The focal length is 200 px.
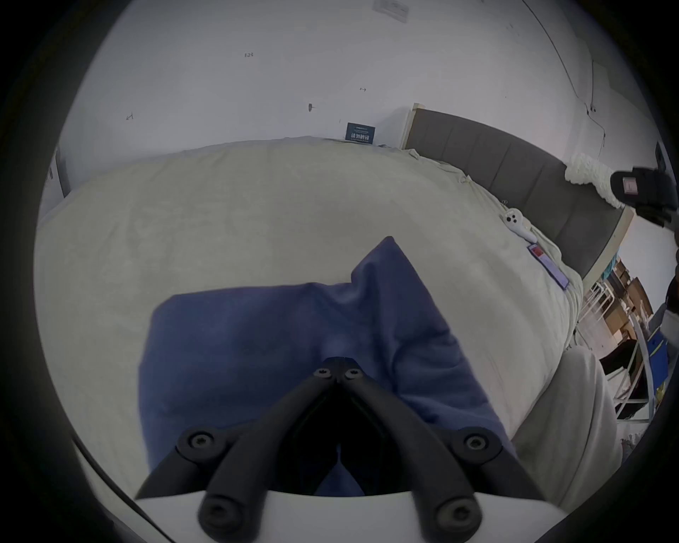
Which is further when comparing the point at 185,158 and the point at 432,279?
the point at 185,158

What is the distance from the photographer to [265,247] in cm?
22.1

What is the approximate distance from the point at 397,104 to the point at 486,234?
1.064 m

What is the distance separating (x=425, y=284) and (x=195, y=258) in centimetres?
27.0

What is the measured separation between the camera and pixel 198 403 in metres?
0.096

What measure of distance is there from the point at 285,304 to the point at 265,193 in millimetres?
236

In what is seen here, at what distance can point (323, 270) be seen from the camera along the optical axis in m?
0.212

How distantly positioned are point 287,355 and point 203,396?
0.072 metres

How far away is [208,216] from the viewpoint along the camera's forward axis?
24.5cm

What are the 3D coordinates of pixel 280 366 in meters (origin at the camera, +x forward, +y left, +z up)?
(0.132, 0.043, -0.069)

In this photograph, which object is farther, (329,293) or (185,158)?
(185,158)

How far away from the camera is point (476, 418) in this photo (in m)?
0.105

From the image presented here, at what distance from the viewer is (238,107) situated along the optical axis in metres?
0.670

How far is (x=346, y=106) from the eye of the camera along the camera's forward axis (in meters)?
0.845

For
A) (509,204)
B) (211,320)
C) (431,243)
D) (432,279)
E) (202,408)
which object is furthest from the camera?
(509,204)

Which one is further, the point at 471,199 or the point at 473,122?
the point at 473,122

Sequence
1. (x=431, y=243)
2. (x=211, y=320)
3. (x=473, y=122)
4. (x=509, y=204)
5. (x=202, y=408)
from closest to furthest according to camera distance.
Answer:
(x=202, y=408) → (x=211, y=320) → (x=431, y=243) → (x=509, y=204) → (x=473, y=122)

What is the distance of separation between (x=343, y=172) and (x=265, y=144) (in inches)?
17.65

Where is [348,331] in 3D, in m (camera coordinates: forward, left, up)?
(0.163, -0.007, -0.049)

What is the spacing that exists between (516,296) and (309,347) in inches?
13.09

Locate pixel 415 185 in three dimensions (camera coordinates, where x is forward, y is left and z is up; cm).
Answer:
(47.7, -19.9, 22.9)

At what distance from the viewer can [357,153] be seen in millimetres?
652

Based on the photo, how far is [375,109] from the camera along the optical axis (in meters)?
0.894
